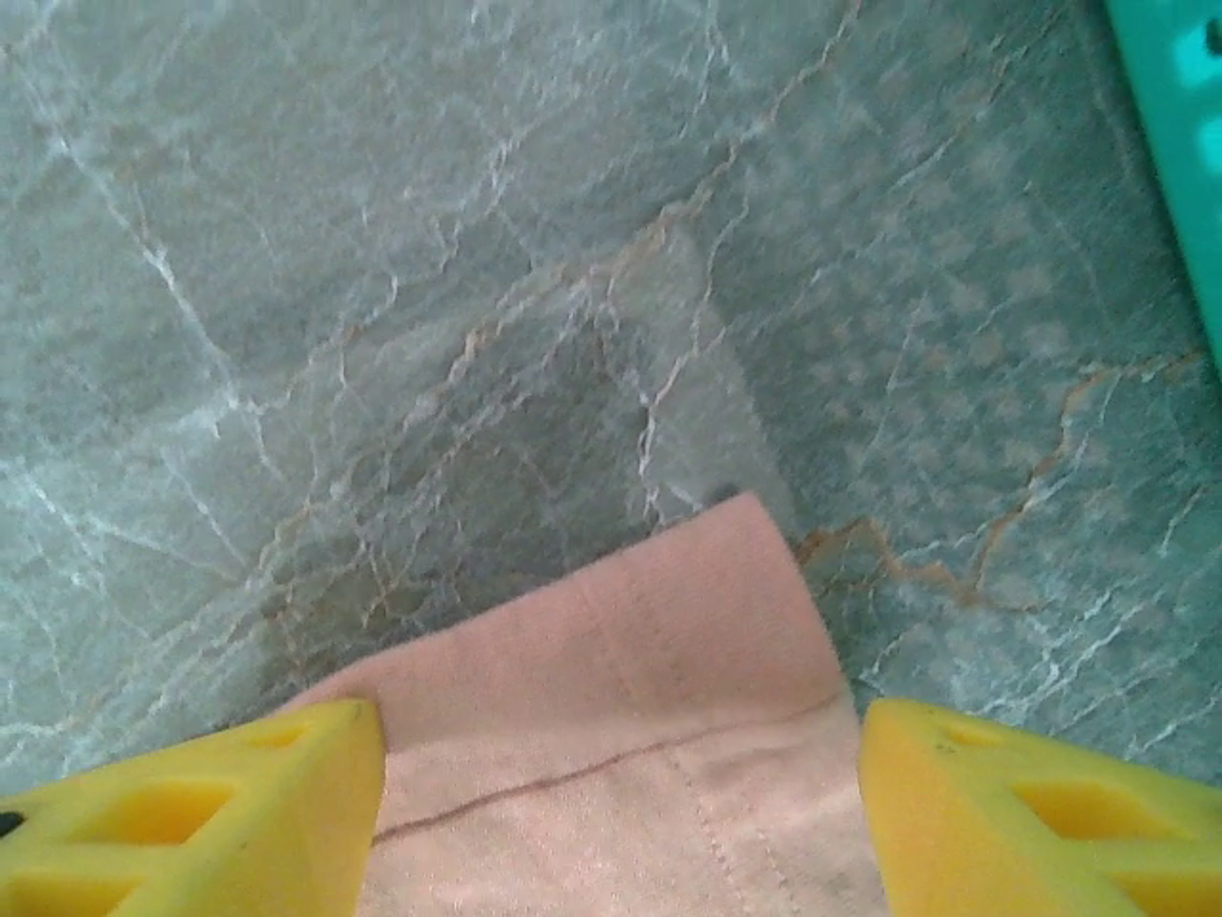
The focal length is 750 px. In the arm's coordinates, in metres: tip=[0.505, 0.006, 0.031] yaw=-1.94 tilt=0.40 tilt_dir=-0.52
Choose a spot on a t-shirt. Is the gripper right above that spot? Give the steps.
T-shirt: at (650, 726)
Where the gripper would land: (618, 715)
Offset right in the picture ≈ 0.004 m
Offset up in the picture ≈ -0.002 m
Picture right, in the arm's axes = (cos(yaw), sin(yaw)) = (cos(-1.94), sin(-1.94)) = (-0.361, -0.933)
Picture up, in the arm's axes = (-sin(yaw), cos(yaw)) = (0.933, -0.361)
Move = offset right × picture right + offset up × picture up = 0.004 × (-0.361, -0.933) + (-0.002) × (0.933, -0.361) = (-0.003, -0.003) m
Target = tip + move = (0.505, 0.006) + (-0.003, -0.003) = (0.502, 0.003) m
Distance to move = √((-0.003)² + (-0.003)²) = 0.004 m
Lined up (within 0.02 m)? 0.004 < 0.02, so yes
